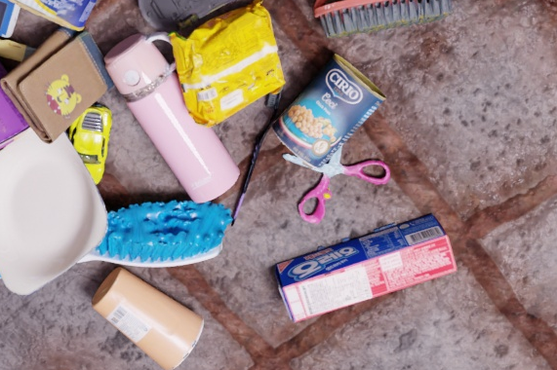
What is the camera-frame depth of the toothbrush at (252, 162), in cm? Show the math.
Edge pixels: (273, 93), (234, 222)
True span across the line of sight ~ 15.7 cm
Span in the image = sqrt((273 - 234)**2 + (222 - 93)**2) = 135 px
Focal length ~ 900 px
Depth = focal length * true span / span in the image = 900 * 15.7 / 135 = 104.7 cm
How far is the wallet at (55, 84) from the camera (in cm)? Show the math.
Edge pixels: (21, 112), (96, 44)
True span across the line of sight ~ 10.8 cm
Span in the image = sqrt((96 - 21)**2 + (112 - 44)**2) = 101 px
Depth = focal length * true span / span in the image = 900 * 10.8 / 101 = 96.2 cm
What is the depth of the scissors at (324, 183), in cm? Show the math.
Edge pixels: (287, 161), (383, 161)
True span across the line of sight ~ 11.3 cm
Span in the image = 383 - 287 = 96 px
Depth = focal length * true span / span in the image = 900 * 11.3 / 96 = 105.9 cm
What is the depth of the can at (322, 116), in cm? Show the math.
Edge pixels: (362, 73), (291, 153)
True span across the line of sight ~ 11.9 cm
Span in the image = sqrt((362 - 291)**2 + (153 - 73)**2) = 107 px
Depth = focal length * true span / span in the image = 900 * 11.9 / 107 = 100.1 cm
